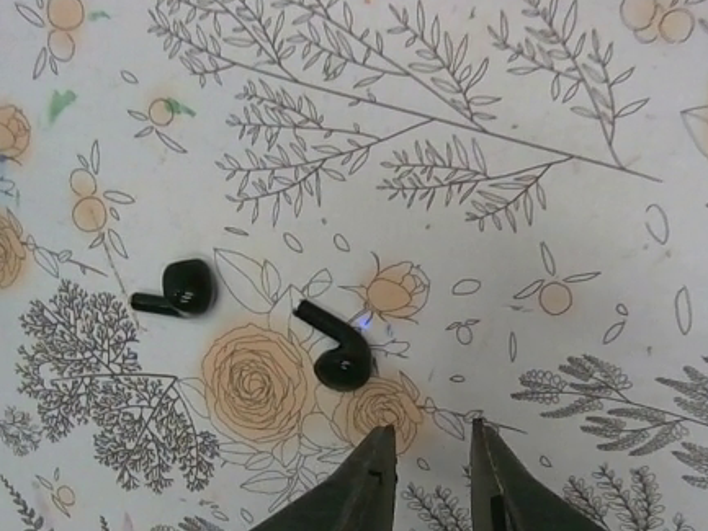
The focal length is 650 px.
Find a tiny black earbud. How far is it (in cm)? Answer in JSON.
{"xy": [342, 368], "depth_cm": 18.7}
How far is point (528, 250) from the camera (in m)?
0.181
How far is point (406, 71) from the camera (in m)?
0.178
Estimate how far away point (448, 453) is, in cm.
19.8
